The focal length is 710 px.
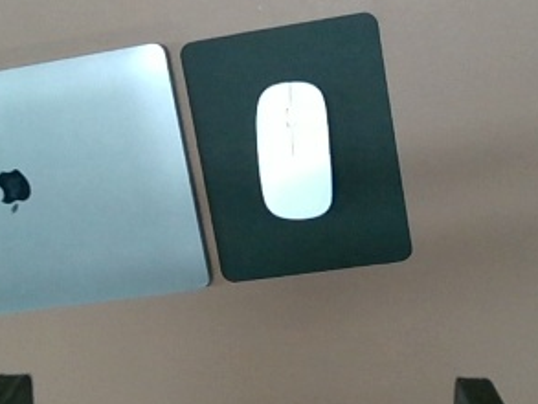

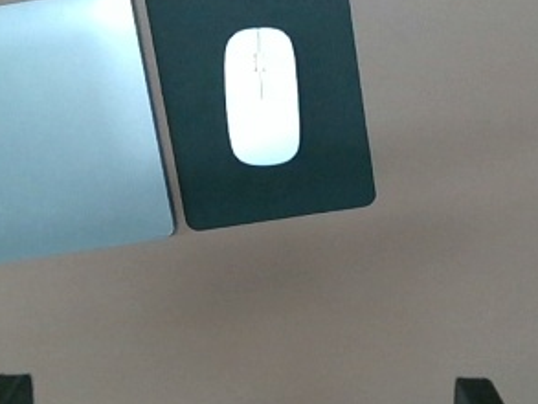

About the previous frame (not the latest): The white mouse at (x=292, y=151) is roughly 0.058 meters across.
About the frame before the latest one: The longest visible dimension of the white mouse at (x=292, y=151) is 0.111 meters.
